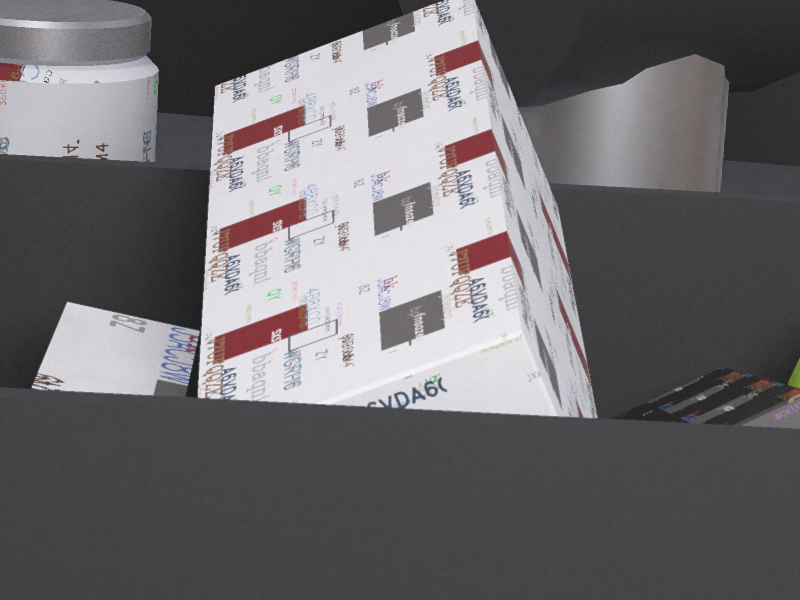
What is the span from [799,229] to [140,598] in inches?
11.87

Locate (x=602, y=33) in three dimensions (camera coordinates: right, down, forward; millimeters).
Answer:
(64, -84, 982)

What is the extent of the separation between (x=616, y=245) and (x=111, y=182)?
140 mm

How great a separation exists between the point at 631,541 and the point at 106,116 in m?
0.477

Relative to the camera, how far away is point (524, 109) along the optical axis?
1027 millimetres

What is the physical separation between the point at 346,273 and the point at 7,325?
0.687 feet

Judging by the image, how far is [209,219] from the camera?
730 millimetres

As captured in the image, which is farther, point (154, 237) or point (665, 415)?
point (154, 237)

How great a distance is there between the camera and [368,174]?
717mm

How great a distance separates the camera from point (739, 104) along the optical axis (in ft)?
5.269

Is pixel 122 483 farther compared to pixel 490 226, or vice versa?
pixel 490 226

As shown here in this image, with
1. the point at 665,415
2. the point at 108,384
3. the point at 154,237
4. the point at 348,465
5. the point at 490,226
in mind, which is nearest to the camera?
the point at 348,465

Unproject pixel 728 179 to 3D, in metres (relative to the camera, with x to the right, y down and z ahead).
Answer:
(0.164, -0.060, 1.559)

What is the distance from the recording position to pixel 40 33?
1.041 meters

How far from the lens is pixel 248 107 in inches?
30.80

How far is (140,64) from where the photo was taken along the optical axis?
106.9cm

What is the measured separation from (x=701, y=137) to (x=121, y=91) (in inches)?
7.74

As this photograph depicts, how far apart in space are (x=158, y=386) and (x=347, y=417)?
138mm

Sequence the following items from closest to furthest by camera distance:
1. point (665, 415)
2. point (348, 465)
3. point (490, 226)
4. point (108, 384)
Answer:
point (348, 465) < point (490, 226) < point (108, 384) < point (665, 415)

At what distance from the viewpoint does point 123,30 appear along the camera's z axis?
41.55 inches

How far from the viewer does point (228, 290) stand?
69.1cm

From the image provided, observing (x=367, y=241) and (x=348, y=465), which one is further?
(x=367, y=241)

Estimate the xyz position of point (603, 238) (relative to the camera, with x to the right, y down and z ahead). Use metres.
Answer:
(0.056, -0.017, 0.857)
